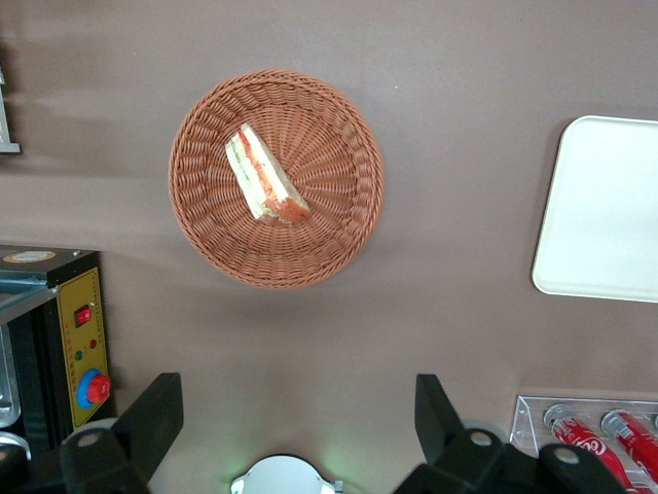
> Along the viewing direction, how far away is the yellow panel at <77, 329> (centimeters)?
Around 56.8 cm.
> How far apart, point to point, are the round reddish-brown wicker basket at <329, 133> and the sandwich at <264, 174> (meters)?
Around 0.128 m.
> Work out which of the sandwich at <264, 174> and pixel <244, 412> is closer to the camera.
The sandwich at <264, 174>.
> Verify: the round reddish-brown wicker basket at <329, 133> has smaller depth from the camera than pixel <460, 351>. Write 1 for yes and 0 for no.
1
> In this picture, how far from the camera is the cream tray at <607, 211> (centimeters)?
Around 59.1 cm.
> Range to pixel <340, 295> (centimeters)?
Around 63.5 cm.
